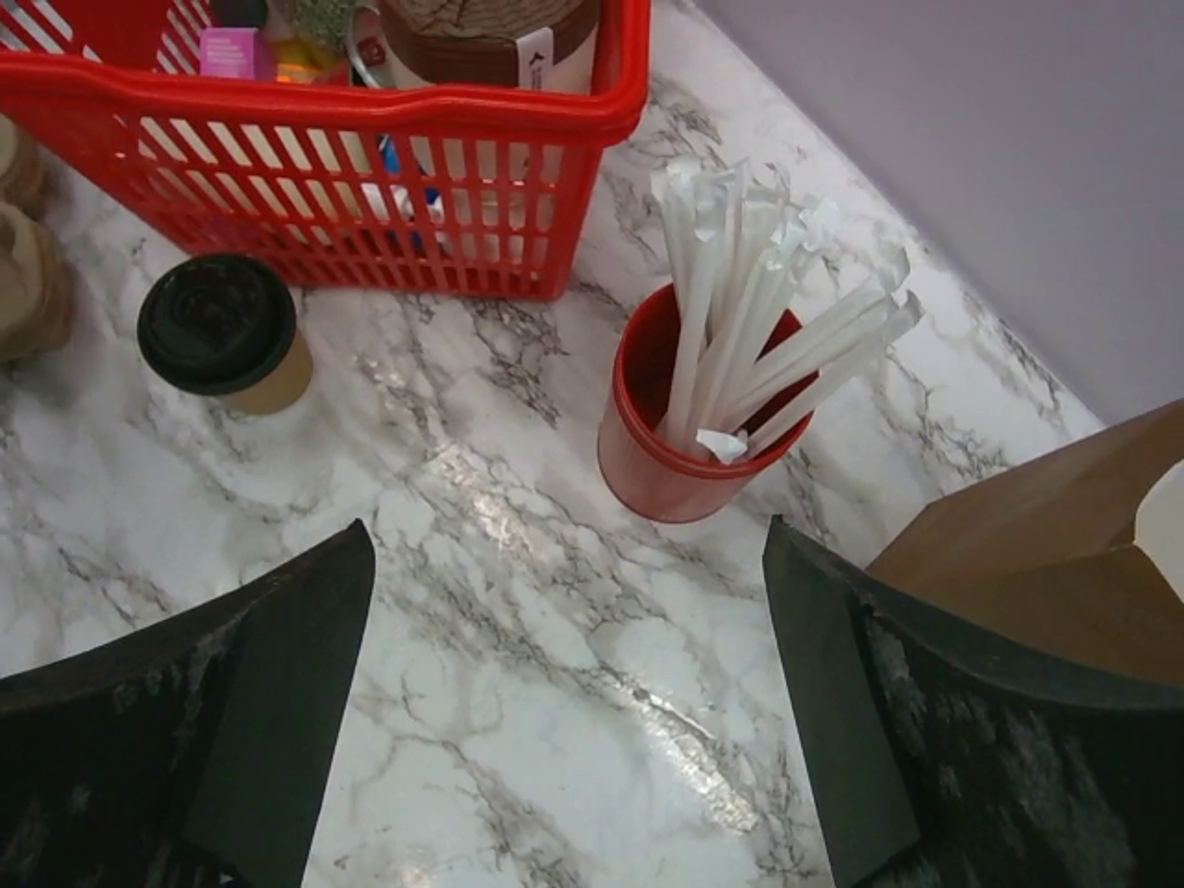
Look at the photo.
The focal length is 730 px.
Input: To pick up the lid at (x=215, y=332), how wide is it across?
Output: I'd estimate 8.6 centimeters.
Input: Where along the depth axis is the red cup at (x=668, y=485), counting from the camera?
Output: That's 40.8 centimeters.
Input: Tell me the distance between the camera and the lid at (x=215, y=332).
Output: 41.1 centimeters from the camera.
